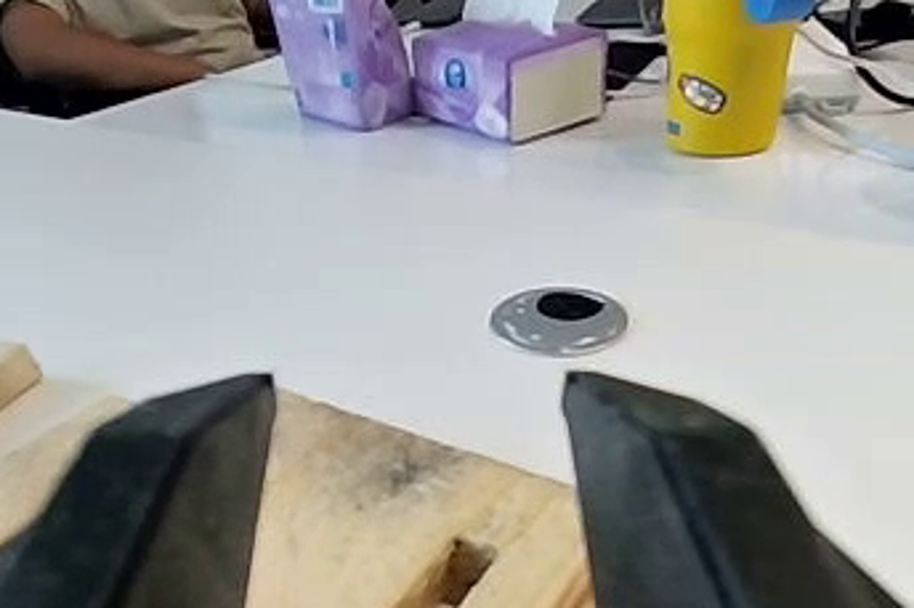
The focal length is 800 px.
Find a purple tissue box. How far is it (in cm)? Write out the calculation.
Pixel: (498, 80)
Edge pixels: (415, 83), (604, 83)
Size in pixels = 604 - 415 = 189 px
True size ≈ 14.3 cm
Depth = focal length * true size / size in pixels = 800 * 14.3 / 189 = 60.5 cm
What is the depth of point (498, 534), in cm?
20.7
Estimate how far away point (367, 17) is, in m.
0.603
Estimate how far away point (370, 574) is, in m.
0.199
